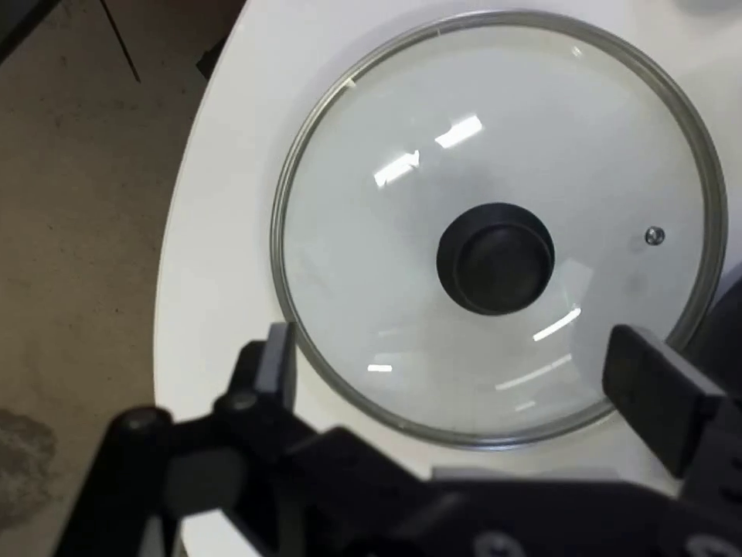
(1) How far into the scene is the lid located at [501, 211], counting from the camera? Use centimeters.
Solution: 27.6 centimeters.
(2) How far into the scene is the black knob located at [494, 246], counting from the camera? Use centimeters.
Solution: 26.9 centimeters.
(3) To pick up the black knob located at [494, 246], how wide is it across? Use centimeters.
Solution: Just about 5.6 centimeters.
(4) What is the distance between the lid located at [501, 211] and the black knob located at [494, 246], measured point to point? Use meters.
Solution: Straight line: 0.019 meters.
